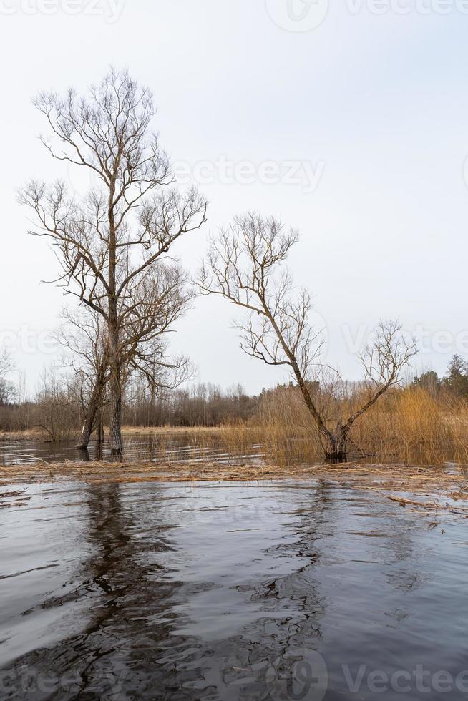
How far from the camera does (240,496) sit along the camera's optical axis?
741 cm

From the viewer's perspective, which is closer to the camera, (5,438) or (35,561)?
(35,561)

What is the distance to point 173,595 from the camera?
10.6 ft

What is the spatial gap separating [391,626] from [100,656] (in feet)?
5.46

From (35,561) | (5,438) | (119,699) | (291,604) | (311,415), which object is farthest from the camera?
(5,438)

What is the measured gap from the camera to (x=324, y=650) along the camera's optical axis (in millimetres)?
2471

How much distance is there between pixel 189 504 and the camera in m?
6.68

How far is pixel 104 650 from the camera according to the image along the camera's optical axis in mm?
2445

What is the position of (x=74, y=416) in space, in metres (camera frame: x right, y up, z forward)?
(-10.35, -4.28, 30.14)

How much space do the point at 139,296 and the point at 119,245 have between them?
2.44 m

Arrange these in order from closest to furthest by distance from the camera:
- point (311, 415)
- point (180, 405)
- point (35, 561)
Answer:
1. point (35, 561)
2. point (311, 415)
3. point (180, 405)

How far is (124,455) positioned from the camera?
1579 cm

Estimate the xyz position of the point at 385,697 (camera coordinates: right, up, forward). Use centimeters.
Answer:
(68, -155, 208)

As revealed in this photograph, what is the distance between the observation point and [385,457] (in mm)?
13633

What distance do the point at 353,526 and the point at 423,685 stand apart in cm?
308

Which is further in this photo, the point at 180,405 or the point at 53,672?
the point at 180,405

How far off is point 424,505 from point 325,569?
10.3 ft

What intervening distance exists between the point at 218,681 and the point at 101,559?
2163 mm

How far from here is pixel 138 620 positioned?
281cm

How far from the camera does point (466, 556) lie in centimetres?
402

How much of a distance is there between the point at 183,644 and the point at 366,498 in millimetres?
5059

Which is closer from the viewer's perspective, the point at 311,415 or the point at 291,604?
the point at 291,604

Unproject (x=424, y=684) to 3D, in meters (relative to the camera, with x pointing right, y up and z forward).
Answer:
(0.89, -1.57, 2.18)
